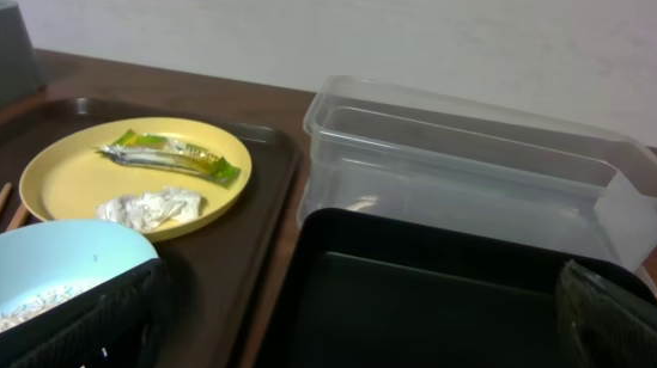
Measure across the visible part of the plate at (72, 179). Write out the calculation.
Actual size ≈ 17.8 cm
Opposite edges: (37, 155), (239, 193)
Apparent size = √((239 - 37)² + (193 - 155)²) = 206 px
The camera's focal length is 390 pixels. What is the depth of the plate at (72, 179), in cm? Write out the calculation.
Depth = focal length × actual size / apparent size = 390 × 17.8 / 206 = 33.7 cm
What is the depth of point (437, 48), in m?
0.568
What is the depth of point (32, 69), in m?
0.477
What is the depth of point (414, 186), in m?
0.310
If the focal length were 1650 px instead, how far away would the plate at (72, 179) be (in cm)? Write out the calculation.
Depth = focal length × actual size / apparent size = 1650 × 17.8 / 206 = 142.6 cm
